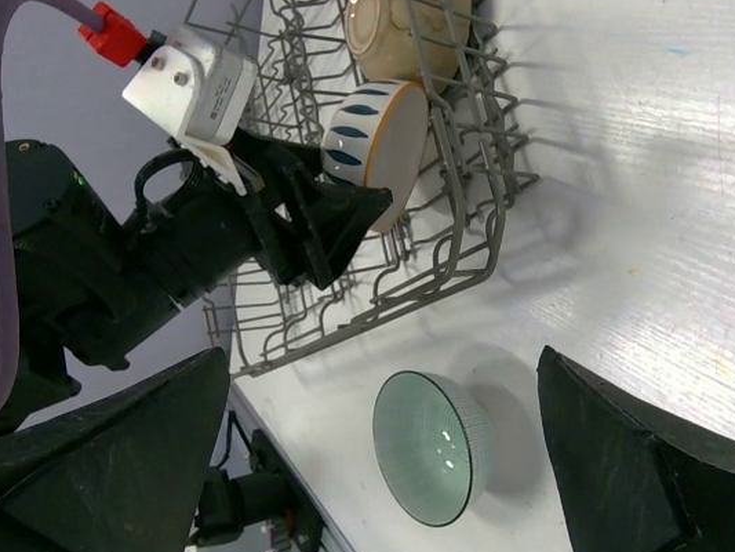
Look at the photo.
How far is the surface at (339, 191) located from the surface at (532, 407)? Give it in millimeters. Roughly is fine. 200 mm
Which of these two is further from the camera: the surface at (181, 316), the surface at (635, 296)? The surface at (181, 316)
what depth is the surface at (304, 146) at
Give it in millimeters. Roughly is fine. 384 mm
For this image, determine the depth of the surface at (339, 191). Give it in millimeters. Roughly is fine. 327 mm
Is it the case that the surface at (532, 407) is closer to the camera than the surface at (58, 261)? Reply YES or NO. NO
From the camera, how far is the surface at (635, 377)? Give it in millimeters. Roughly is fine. 309 mm
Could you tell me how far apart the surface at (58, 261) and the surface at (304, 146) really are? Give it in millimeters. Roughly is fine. 183 mm
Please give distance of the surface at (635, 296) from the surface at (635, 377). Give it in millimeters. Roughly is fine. 48 mm
